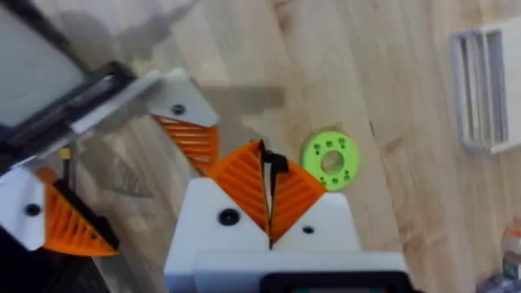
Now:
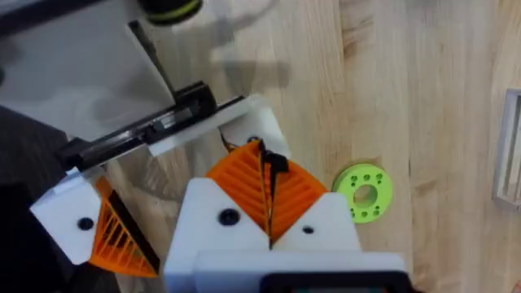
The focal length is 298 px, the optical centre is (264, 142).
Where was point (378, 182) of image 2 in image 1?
[342, 147]
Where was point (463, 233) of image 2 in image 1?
[441, 185]
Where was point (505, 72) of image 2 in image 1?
[443, 20]
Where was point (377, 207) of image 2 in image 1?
[346, 172]
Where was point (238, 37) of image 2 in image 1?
[175, 30]
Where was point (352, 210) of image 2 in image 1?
[322, 179]
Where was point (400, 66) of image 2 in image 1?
[339, 31]
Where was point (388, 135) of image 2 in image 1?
[343, 100]
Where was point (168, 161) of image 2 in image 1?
[130, 160]
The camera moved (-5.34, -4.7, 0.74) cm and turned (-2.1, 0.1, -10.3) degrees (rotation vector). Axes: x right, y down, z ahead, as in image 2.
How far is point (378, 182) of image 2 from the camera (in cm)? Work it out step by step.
Same point in image 1: (342, 147)
Lens distortion: small
Without the rotation = (342, 147) rotated by (2.1, -0.1, 10.3) degrees = (340, 150)
Disparity in x = 340 - 378 = -38 px
Pixels from centre = 340 - 264 = 76 px
Depth = (focal length * move right - pixels from centre * move ahead) / disparity = (298 * (-5.34) - 76 * 0.74) / (-38) = (-1591.32 - 56.24) / (-38) = -1647.56 / (-38) = 43.4 cm
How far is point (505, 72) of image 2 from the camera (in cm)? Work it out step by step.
Same point in image 1: (443, 20)
Lens distortion: small
Without the rotation = (443, 20) rotated by (2.1, -0.1, 10.3) degrees = (465, 42)
Disparity in x = 465 - 505 = -40 px
Pixels from centre = 465 - 264 = 201 px
Depth = (focal length * move right - pixels from centre * move ahead) / disparity = (298 * (-5.34) - 201 * 0.74) / (-40) = (-1591.32 - 148.74) / (-40) = -1740.06 / (-40) = 43.5 cm
